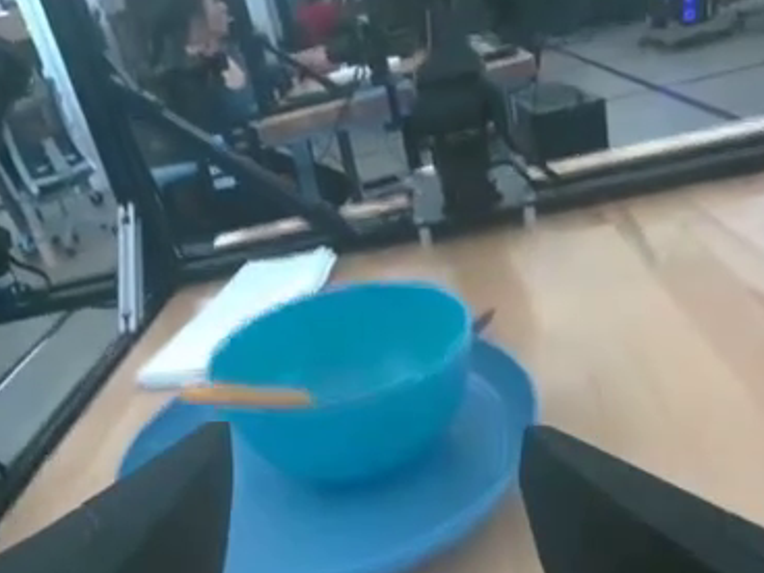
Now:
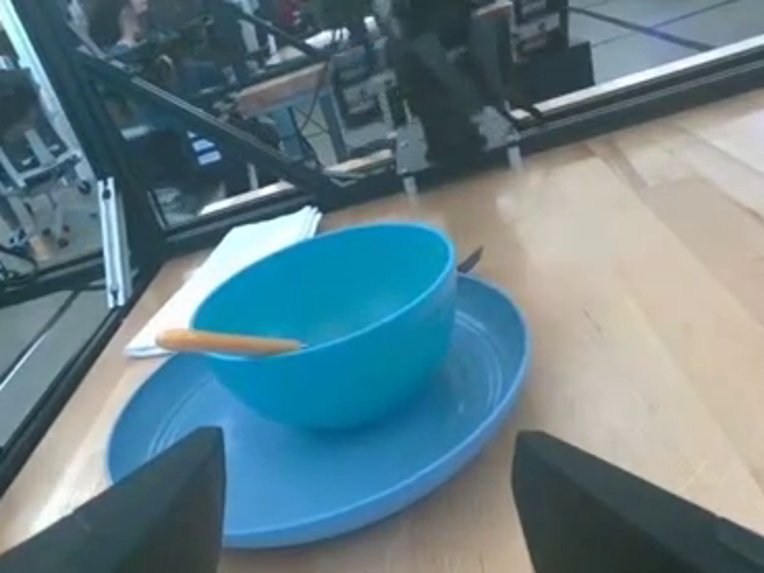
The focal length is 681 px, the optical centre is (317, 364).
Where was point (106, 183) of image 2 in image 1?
[127, 209]
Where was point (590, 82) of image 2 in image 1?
[605, 143]
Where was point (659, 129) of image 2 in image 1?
[672, 201]
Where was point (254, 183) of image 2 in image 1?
[269, 216]
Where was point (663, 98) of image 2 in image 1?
[677, 171]
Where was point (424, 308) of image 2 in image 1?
[438, 371]
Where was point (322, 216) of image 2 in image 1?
[337, 259]
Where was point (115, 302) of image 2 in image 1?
[126, 326]
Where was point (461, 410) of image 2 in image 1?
[467, 473]
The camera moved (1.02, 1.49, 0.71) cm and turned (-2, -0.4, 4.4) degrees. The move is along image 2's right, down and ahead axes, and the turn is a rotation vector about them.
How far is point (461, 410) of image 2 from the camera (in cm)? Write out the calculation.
In image 1: (467, 473)
Lens distortion: small
With the camera's turn undone = (467, 473) rotated by (2, 0.4, -4.4) degrees = (478, 437)
Shift in y = 437 - 410 = 27 px
Pixels from centre = 437 - 364 = 73 px
Depth = (focal length * move down - pixels from centre * move ahead) / shift = (681 * 1.49 - 73 * 0.71) / 27 = (1014.69 - 51.83) / 27 = 962.86 / 27 = 35.7 cm
